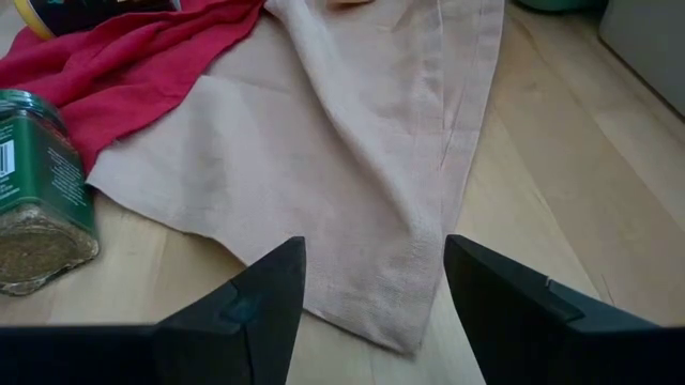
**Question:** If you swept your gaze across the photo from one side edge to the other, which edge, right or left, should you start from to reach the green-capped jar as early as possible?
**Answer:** Left

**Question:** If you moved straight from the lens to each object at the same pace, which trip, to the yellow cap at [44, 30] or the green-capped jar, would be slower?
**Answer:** The yellow cap

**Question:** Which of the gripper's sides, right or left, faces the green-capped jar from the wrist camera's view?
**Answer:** Left

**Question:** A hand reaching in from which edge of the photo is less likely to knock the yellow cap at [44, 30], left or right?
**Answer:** Right

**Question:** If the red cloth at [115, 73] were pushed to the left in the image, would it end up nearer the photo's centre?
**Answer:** No

